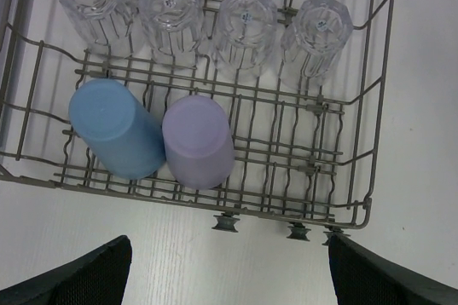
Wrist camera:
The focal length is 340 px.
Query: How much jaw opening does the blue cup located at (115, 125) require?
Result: 2.5 inches
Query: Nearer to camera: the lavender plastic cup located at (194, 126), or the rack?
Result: the lavender plastic cup
